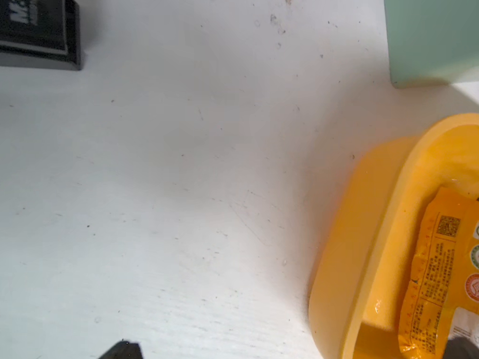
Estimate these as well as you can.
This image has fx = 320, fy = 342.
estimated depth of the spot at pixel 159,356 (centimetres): 18.1
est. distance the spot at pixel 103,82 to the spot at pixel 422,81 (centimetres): 18.1
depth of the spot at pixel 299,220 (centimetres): 19.1
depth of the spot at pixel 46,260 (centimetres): 16.9
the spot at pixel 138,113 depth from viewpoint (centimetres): 17.2
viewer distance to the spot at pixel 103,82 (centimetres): 16.8
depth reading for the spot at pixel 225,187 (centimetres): 18.2
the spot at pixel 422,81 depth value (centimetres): 18.3
